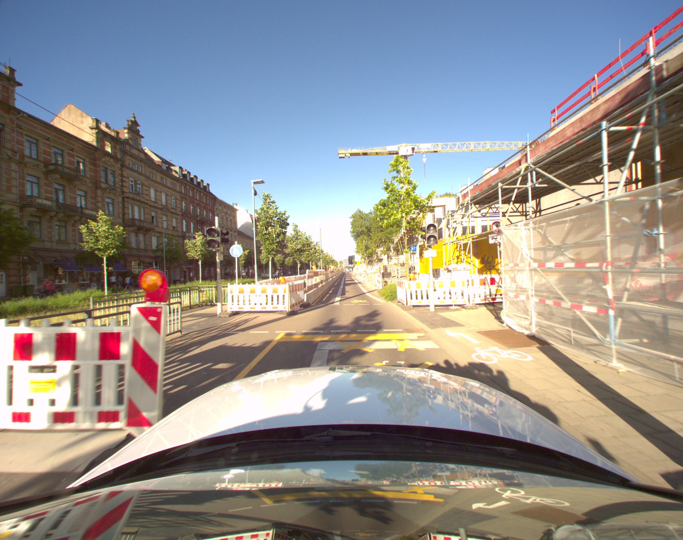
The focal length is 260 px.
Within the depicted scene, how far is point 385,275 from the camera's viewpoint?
2207cm

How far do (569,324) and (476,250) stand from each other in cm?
924

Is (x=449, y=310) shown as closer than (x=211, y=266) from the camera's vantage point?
Yes

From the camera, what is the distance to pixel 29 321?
9.50 meters

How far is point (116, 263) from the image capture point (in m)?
32.6

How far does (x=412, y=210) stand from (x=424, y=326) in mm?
9334

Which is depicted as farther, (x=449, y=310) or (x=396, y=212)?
(x=396, y=212)

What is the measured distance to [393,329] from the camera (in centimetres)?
662

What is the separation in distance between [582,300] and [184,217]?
5550 cm

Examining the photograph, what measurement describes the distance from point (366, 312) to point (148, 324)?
7.57 m

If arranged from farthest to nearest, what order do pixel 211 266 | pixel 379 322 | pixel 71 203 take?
1. pixel 211 266
2. pixel 71 203
3. pixel 379 322

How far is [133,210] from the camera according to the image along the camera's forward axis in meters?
35.9

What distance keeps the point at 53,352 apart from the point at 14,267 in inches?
1324

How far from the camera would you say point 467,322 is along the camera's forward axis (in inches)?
269

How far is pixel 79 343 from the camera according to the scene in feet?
7.97

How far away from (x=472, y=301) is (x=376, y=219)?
8756mm

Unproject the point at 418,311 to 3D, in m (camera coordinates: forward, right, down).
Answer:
(9.24, 2.62, 1.51)

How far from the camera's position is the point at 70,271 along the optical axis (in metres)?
26.6

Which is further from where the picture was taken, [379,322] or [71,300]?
[71,300]

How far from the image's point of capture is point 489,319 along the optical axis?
694 centimetres

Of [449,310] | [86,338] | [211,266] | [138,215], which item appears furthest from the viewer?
[211,266]

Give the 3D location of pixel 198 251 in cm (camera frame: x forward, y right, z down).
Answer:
(2571, -1489, -171)

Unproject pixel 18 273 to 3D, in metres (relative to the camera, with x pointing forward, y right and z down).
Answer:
(23.09, -29.59, 0.41)
